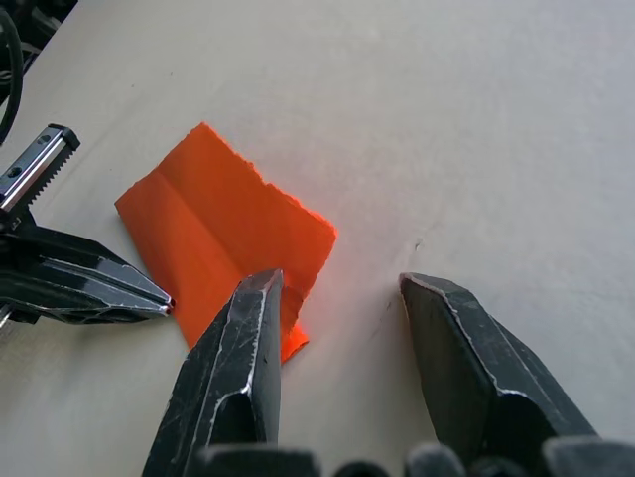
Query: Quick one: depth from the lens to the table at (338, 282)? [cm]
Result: 11.6 cm from the camera.
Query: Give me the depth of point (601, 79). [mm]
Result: About 105 mm.
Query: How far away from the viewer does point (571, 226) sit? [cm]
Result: About 9.4 cm.
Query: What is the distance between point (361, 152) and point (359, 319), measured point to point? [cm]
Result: Roughly 5.7 cm in a straight line.
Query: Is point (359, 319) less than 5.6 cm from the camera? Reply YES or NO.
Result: NO
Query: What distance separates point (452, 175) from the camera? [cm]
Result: 11.4 cm.
